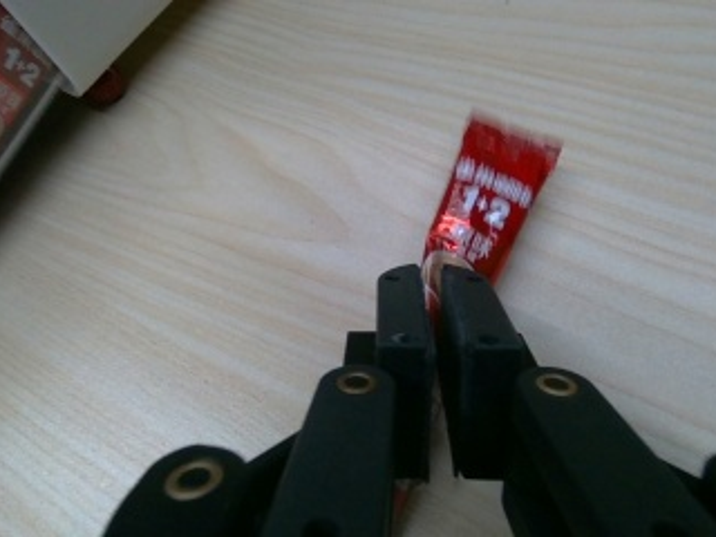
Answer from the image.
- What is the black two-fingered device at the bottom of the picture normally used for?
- It is normally used for gripping and picking up objects.
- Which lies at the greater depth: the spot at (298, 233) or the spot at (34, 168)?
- The spot at (34, 168), it's more distant.
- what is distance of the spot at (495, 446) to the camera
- I'd say 7.6 centimeters.
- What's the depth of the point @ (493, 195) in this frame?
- Estimated at 11.6 centimeters.
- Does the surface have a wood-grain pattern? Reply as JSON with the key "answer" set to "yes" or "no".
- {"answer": "yes"}
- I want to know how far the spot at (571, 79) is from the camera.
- The depth is 16.2 centimeters.
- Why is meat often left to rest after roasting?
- Resting lets the juices settle back through the meat, so less is lost when it is carved.
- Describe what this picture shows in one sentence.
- A black gripper is closed over a shiny red packet with white printing on a light wood-grain surface, with part of a white object in the top left corner.
